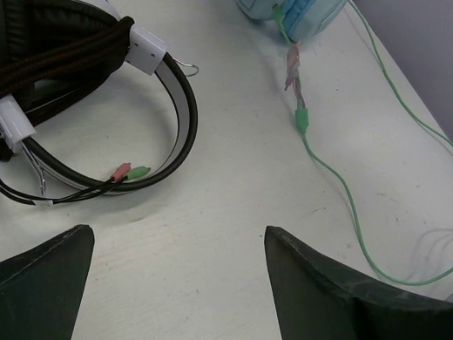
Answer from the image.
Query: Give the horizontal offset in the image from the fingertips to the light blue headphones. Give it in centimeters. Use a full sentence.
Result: The side-to-side move that centers the gripper on the light blue headphones is 16.0 cm right.
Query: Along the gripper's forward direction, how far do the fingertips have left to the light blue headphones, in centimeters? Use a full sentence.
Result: Projected onto the approach axis, the distance from the fingertips to the light blue headphones comes to 38.2 cm.
